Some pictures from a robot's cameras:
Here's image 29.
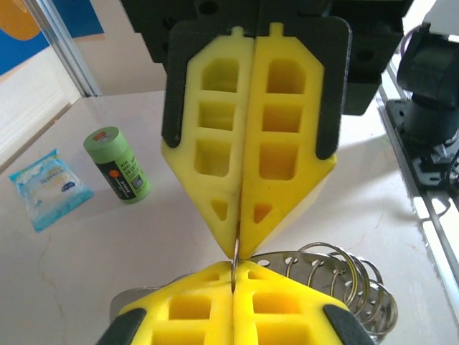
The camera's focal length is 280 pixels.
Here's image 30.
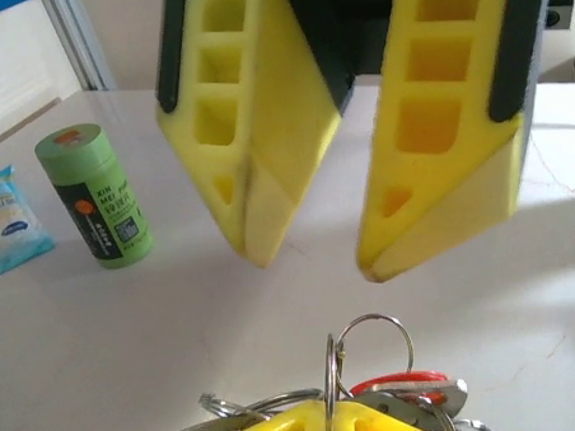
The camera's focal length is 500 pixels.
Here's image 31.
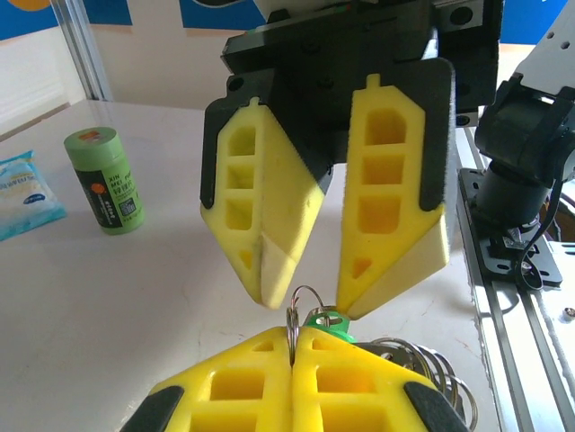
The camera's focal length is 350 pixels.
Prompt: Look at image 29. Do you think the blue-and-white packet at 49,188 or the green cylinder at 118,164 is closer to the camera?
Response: Measured from the camera, the closer of the blue-and-white packet at 49,188 and the green cylinder at 118,164 is the green cylinder.

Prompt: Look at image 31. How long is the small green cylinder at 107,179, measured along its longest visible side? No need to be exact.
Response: End to end, the small green cylinder at 107,179 spans about 5 inches.

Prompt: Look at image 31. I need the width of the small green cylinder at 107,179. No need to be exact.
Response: In reality, the small green cylinder at 107,179 is 2 inches wide.

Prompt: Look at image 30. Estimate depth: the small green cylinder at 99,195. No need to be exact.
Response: The small green cylinder at 99,195 sits 14 inches from the camera.

